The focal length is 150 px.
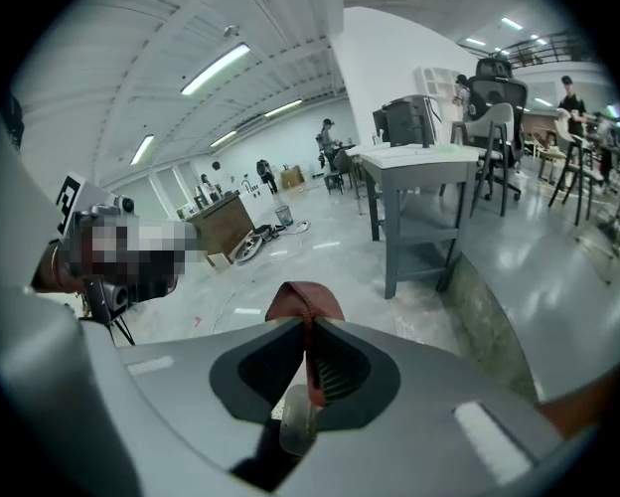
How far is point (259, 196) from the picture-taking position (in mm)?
3318

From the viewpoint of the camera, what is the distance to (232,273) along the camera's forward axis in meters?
1.640

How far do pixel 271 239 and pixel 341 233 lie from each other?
97.0 cm

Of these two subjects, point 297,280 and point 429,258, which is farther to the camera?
point 297,280

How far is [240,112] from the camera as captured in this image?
309.4 centimetres

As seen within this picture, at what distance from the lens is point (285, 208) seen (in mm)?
2190

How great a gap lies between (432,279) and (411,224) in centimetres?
47.6

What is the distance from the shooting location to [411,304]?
0.761 metres

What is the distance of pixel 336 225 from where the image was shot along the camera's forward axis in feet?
6.002

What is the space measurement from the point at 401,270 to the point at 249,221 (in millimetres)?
2174

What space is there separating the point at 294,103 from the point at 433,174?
15.925 ft

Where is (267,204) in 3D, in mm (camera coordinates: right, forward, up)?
(-1051, 3570, 1097)

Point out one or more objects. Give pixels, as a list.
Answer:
- towel (303, 300)

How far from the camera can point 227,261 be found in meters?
1.844

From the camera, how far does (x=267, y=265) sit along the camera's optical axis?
1555mm

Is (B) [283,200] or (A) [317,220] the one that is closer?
(A) [317,220]

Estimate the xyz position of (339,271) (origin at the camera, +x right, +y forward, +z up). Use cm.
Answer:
(23.4, 118.4, -18.8)

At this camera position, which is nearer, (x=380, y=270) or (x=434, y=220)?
(x=434, y=220)
